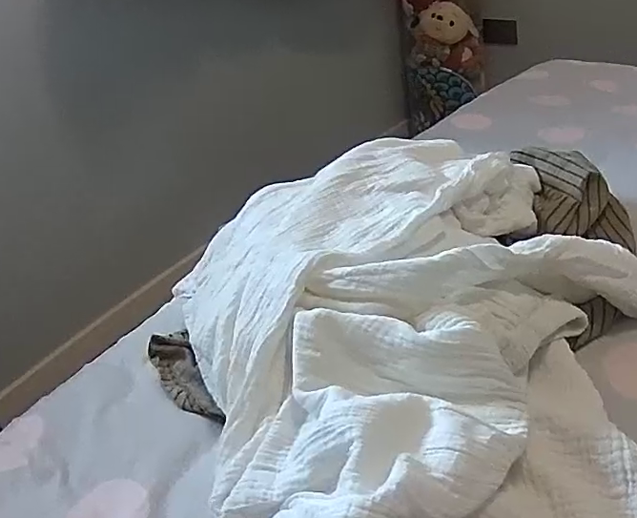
How far is the spot at (231, 516) away from the spot at (346, 22)?
A: 86.1 cm
B: 39.2 cm
C: 189.0 cm
D: 17.9 cm
C
How far is the spot at (101, 262) away from the spot at (580, 134)?
A: 201.5 cm
B: 54.7 cm
C: 105.0 cm
C
How far is the spot at (349, 136) away from the spot at (542, 121)?
A: 121.4 cm
B: 212.0 cm
C: 69.5 cm
A
Are the camera and the spot at (101, 262) separated by more than 90 cm?
A: Yes
B: No
A
Which sits closer to the camera, the spot at (231, 516) or the spot at (346, 22), in this frame?
A: the spot at (346, 22)
B: the spot at (231, 516)
B
I'm checking: the spot at (30, 516) further than 70 cm from the camera?
A: Yes
B: No
B
Tell me how far into the scene the spot at (349, 136) sits, measured from the camera.
A: 101.9 cm
B: 46.6 cm
C: 223.0 cm
C
Where along the depth axis is the spot at (580, 134), counting from the camera?
A: 98.5 cm
B: 183.3 cm
A
